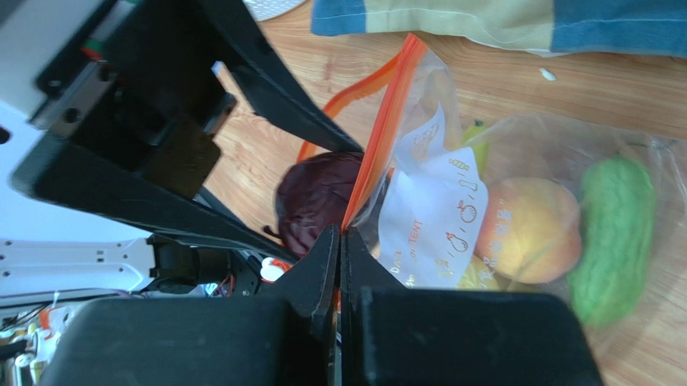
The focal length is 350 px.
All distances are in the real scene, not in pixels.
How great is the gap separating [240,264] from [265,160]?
182mm

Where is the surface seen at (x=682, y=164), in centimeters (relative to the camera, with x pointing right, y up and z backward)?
(24.6, 1.9, -24.6)

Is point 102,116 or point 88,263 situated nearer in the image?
point 102,116

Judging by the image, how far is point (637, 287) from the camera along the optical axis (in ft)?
0.833

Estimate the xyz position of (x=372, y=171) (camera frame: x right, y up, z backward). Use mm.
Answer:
(14, 9, -152)

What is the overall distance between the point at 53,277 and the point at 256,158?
0.315 metres

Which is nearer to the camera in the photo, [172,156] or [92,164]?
[92,164]

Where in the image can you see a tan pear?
(524, 229)

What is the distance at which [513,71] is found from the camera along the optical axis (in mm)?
328

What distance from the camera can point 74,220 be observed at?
27.47 inches

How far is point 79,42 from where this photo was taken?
0.123m

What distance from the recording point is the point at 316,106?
0.592 feet

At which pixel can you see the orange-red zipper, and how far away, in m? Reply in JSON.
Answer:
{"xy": [385, 121], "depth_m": 0.159}

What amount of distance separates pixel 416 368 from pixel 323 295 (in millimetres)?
49

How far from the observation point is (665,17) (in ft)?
0.674

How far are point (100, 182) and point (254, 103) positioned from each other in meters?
0.096

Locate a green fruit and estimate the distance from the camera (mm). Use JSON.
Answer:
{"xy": [617, 241], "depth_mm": 253}

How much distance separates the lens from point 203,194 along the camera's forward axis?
706mm

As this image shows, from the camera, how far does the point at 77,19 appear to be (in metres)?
0.122

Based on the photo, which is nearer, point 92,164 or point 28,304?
point 92,164
